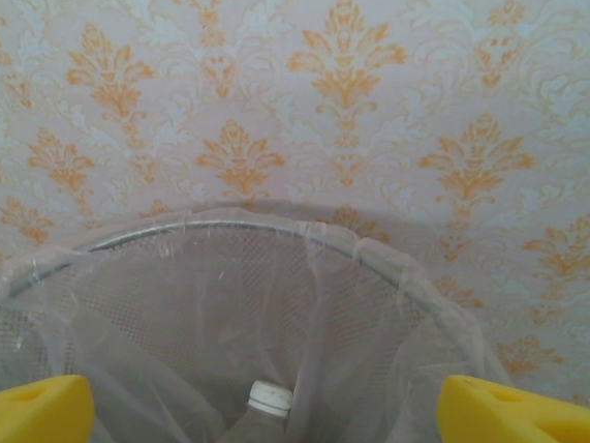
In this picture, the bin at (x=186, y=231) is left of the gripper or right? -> left
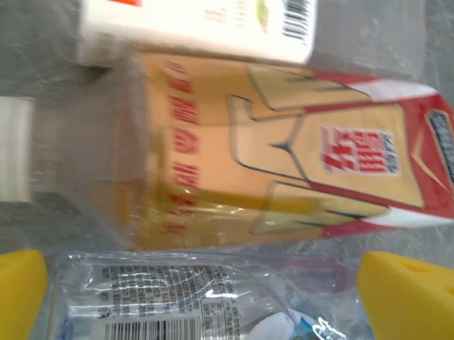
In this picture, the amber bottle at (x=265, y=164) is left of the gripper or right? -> right
